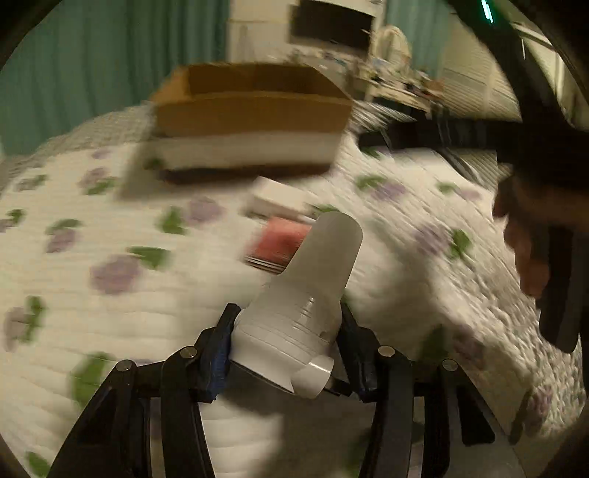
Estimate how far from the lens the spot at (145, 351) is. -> That's 10.0 cm.
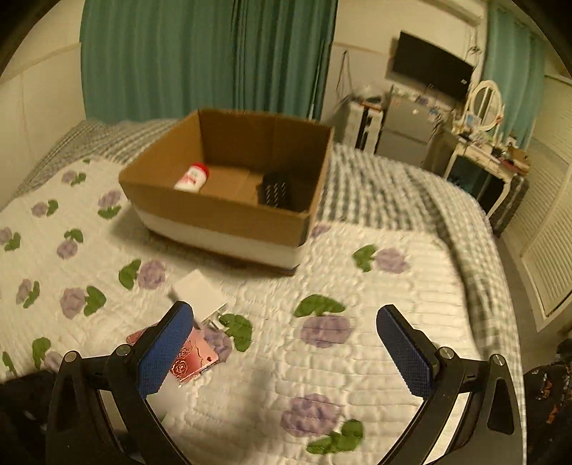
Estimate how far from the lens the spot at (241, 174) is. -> That's 35.5 cm.
